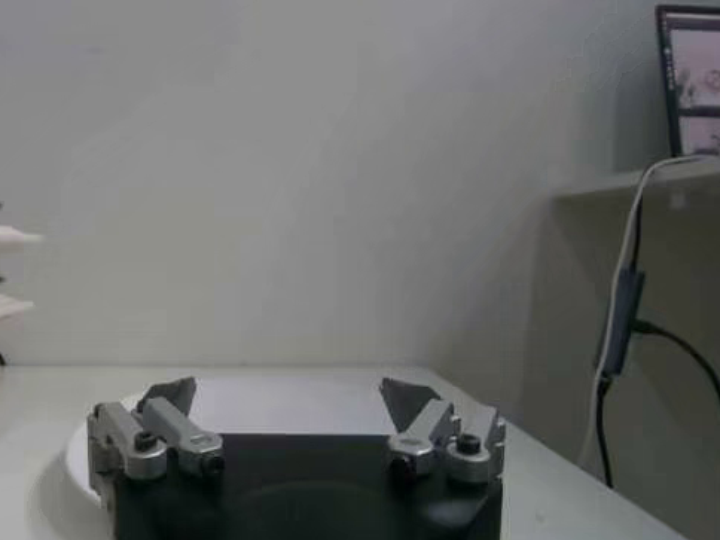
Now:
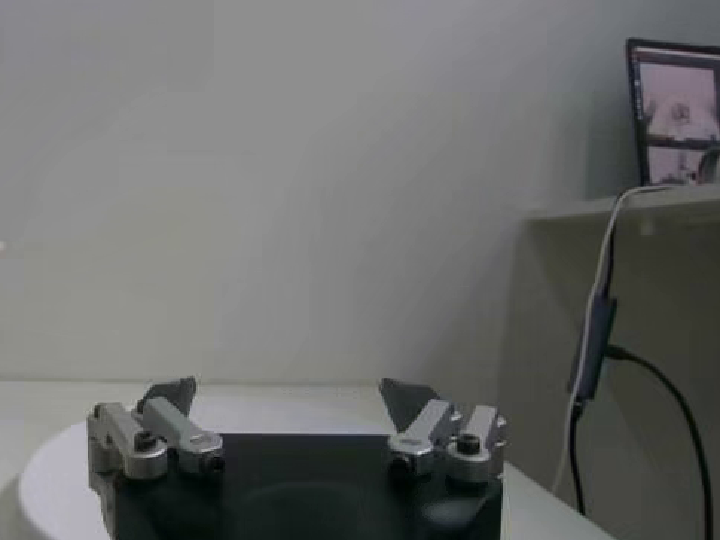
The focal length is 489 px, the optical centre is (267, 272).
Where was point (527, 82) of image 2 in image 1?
[550, 56]
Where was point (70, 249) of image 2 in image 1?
[101, 238]
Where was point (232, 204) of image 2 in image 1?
[255, 190]
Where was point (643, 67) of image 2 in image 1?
[675, 34]
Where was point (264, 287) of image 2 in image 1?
[288, 270]
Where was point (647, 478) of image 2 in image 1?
[678, 453]
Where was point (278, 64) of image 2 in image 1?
[297, 49]
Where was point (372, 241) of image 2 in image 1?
[394, 222]
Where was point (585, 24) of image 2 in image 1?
out of view
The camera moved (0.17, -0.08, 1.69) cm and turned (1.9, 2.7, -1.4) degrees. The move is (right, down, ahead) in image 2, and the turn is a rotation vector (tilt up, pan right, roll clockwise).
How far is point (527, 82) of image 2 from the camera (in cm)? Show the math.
Same point in image 1: (550, 56)
Lens distortion: small
Without the rotation = (550, 56) rotated by (-1.9, -2.7, 1.4) degrees = (521, 87)
Shift in x = 521 - 527 = -6 px, too small to triangulate
Depth ≈ 74.8 cm
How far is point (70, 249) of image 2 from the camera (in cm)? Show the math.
Same point in image 1: (101, 238)
Lens distortion: small
Without the rotation = (101, 238) rotated by (-1.9, -2.7, 1.4) degrees = (76, 249)
Shift in x = 76 - 70 = 6 px, too small to triangulate
Depth ≈ 68.5 cm
